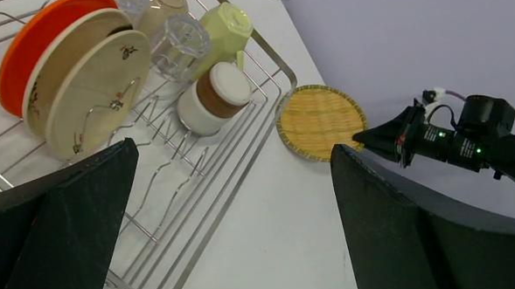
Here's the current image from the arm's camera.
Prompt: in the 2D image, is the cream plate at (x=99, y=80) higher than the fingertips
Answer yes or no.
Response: yes

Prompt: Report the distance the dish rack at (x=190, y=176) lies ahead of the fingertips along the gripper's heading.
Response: approx. 0.142 meters

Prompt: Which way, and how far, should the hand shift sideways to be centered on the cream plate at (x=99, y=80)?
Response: left 0.149 meters

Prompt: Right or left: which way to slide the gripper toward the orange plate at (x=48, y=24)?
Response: left

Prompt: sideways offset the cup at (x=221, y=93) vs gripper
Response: left 0.027 meters

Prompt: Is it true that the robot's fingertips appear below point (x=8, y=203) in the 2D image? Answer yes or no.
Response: no

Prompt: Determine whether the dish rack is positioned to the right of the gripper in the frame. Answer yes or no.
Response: no

